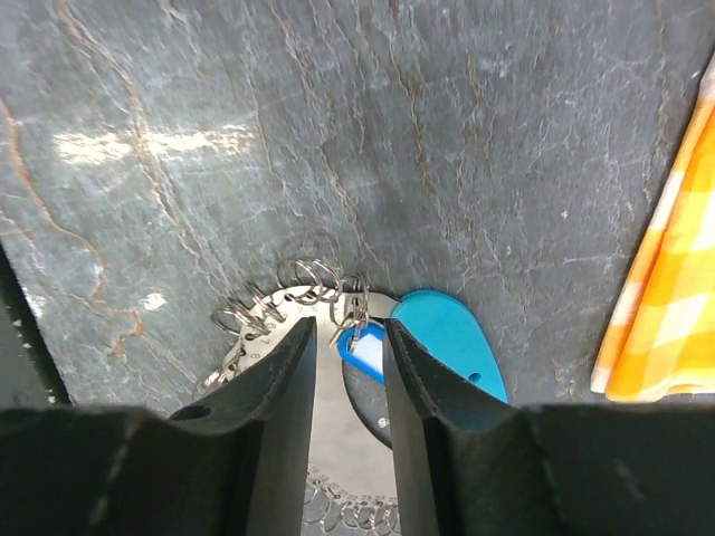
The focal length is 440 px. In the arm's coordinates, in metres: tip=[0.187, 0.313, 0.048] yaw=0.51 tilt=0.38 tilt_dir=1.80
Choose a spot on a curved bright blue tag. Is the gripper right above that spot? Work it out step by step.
Curved bright blue tag: at (436, 318)
Where the gripper would land: (340, 276)
Error right in the image ≈ 0.040 m
Error up in the image ≈ -0.021 m
Image right, in the arm's axes = (cos(yaw), sin(yaw)) = (cos(0.51), sin(0.51)) = (0.873, 0.488)
Image up, in the arm's axes = (-sin(yaw), cos(yaw)) = (-0.488, 0.873)
Move = error right × image right + error up × image up = 0.040 × (0.873, 0.488) + (-0.021) × (-0.488, 0.873) = (0.045, 0.001) m
Goal = tip + move = (0.187, 0.313) + (0.045, 0.001) = (0.232, 0.314) m
Length of the move = √(0.045² + 0.001²) = 0.045 m
Lined up (within 0.02 m)? 0.045 ≥ 0.02, so no
